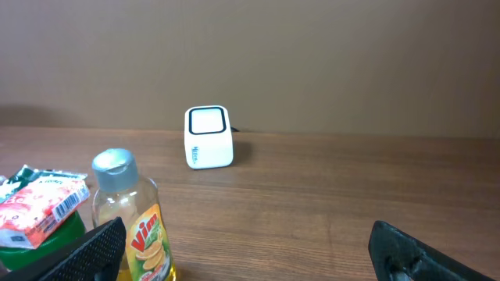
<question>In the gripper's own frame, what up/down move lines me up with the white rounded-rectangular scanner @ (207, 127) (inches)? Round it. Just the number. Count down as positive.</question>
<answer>4</answer>
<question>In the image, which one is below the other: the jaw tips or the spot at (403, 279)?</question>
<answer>The spot at (403, 279)</answer>
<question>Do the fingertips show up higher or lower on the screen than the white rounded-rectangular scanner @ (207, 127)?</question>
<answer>Lower</answer>
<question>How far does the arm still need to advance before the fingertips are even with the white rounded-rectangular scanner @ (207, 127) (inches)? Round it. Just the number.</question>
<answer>15</answer>
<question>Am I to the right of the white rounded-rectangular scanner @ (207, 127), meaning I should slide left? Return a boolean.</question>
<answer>True</answer>
